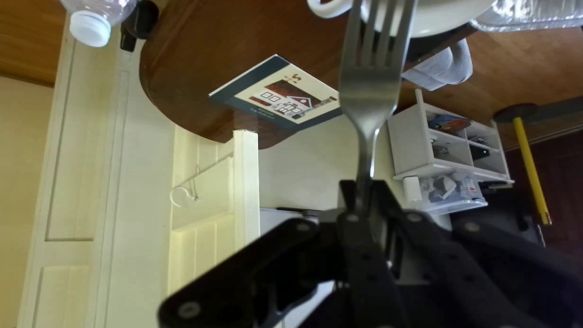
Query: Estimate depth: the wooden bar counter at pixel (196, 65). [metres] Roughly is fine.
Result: Estimated at 0.41 m.
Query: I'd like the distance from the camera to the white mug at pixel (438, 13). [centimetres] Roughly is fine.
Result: Estimated at 21 cm.
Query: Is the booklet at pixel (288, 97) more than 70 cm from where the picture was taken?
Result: No
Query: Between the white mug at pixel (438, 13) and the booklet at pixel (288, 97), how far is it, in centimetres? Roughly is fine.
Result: approx 29 cm
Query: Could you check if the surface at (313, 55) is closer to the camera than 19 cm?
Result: No
